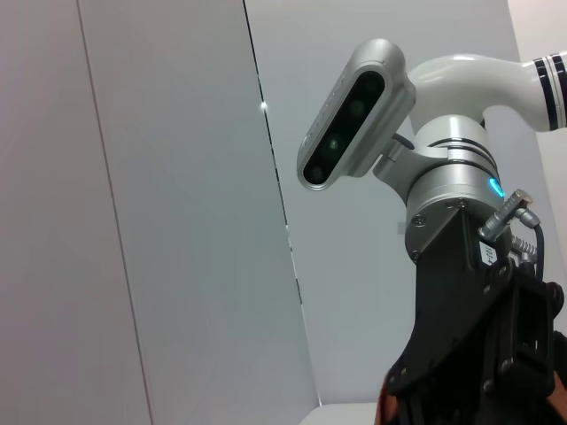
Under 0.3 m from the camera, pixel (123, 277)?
No.

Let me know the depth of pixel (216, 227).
~0.814 m.

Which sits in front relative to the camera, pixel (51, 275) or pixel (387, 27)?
Pixel (51, 275).

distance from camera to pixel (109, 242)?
~0.621 m.

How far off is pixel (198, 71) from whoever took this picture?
~0.837 m.

